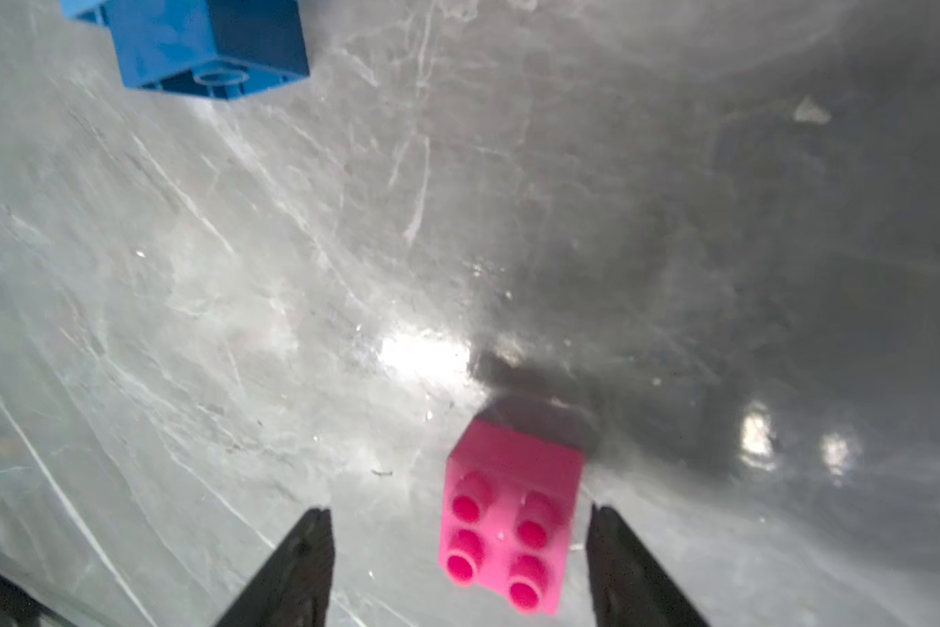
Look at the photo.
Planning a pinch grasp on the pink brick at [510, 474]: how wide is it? 2.9 cm
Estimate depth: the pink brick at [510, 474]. 10.7 cm
